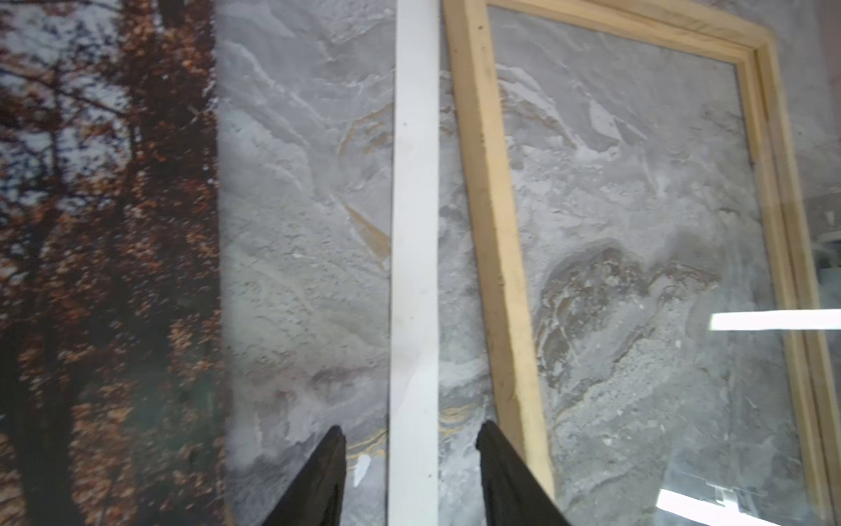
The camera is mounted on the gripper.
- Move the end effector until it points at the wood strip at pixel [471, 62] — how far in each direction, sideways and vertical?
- right by 34 mm; up by 110 mm
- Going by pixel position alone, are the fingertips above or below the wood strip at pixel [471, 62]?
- below
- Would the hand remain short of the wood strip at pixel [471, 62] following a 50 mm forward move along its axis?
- yes
